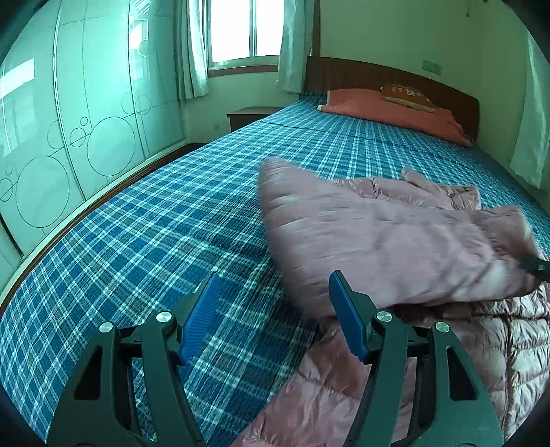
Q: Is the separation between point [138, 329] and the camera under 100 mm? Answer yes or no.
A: yes
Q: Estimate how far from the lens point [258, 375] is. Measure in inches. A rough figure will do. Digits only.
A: 5
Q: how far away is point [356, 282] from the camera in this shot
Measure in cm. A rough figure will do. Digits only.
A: 12
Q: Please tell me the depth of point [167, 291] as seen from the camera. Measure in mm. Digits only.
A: 179
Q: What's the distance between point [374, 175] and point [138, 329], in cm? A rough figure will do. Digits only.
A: 43
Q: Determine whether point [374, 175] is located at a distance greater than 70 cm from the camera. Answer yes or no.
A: no
